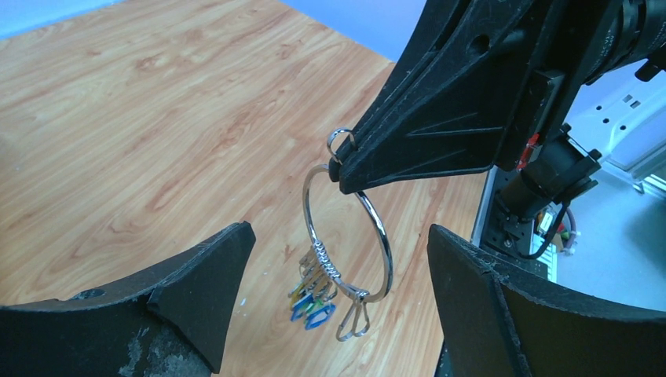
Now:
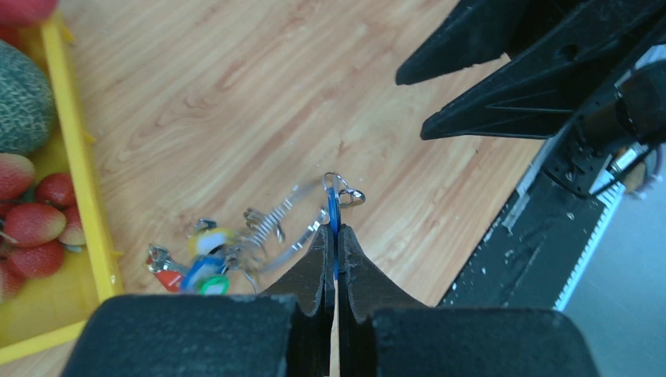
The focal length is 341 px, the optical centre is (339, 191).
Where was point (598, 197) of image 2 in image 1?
[539, 259]
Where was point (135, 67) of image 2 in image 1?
[51, 199]
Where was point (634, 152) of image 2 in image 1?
[550, 215]
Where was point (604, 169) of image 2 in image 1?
[533, 233]
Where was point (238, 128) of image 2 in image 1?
[172, 247]
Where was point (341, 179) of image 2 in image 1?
[292, 284]
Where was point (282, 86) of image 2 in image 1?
[218, 199]
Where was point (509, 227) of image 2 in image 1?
hidden
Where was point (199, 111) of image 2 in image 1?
[126, 235]
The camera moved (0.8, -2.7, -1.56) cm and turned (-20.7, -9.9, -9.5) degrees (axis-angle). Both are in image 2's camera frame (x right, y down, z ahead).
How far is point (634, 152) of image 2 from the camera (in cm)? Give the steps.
In image 1: (550, 215)
Lens distortion: small
Without the rotation = (550, 215) rotated by (20.7, 9.9, 9.5) degrees = (651, 131)
Disparity in y = 131 - 152 = -21 px
Pixels from centre = 131 - 191 = -60 px
Depth = (focal length · move down - pixels from centre · move ahead) / disparity = (341 · (-2.7) - (-60) · (-1.56)) / (-21) = (-920.7 - 93.6) / (-21) = -1014.3 / (-21) = 48.3 cm
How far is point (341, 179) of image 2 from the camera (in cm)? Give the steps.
In image 1: (292, 284)
Lens distortion: small
Without the rotation = (292, 284) rotated by (20.7, 9.9, 9.5) degrees = (348, 155)
Disparity in y = 155 - 179 = -24 px
Pixels from centre = 155 - 191 = -36 px
Depth = (focal length · move down - pixels from centre · move ahead) / disparity = (341 · (-2.7) - (-36) · (-1.56)) / (-24) = (-920.7 - 56.16) / (-24) = -976.86 / (-24) = 40.7 cm
